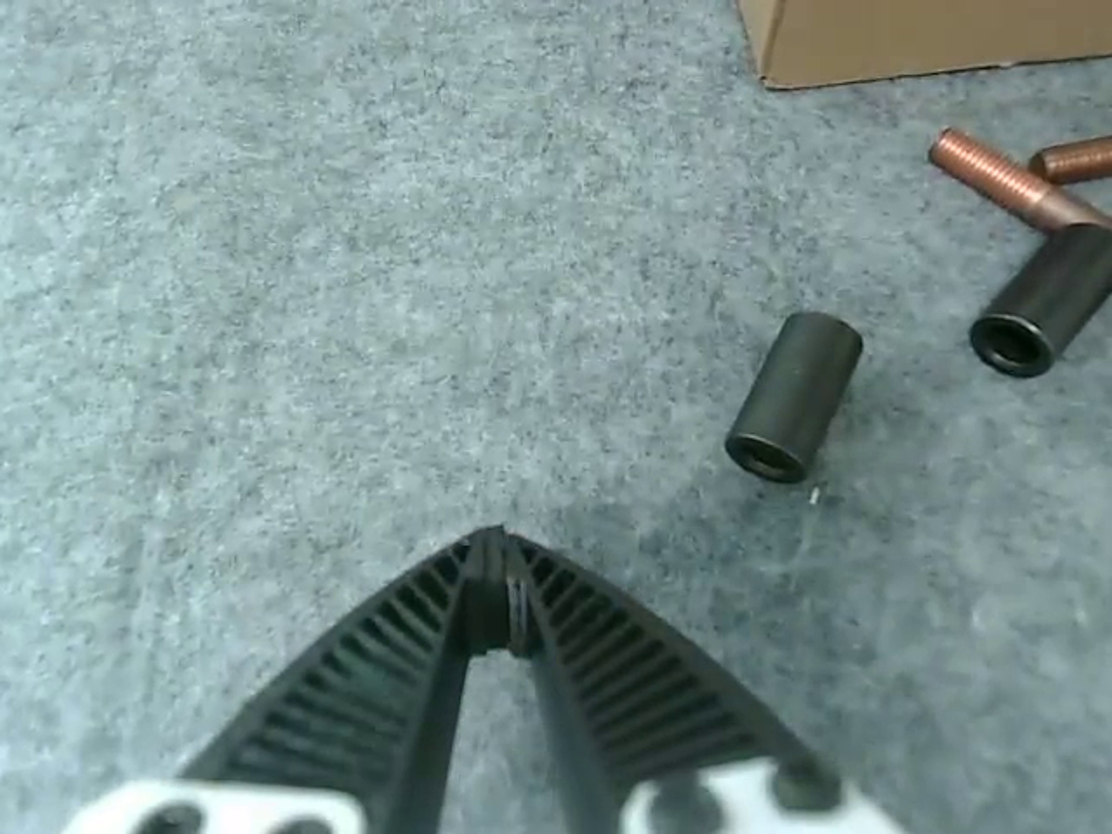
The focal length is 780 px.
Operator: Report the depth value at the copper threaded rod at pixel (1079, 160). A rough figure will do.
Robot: That's 0.19 metres.
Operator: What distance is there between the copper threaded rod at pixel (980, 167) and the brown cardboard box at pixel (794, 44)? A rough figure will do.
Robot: Close to 0.06 metres.
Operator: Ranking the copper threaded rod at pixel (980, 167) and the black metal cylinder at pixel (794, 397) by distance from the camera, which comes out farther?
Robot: The copper threaded rod lies farther out.
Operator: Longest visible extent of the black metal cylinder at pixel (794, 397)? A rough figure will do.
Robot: It's about 0.04 metres long.
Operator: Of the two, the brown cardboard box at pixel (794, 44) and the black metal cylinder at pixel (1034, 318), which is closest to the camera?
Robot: Closer: the black metal cylinder
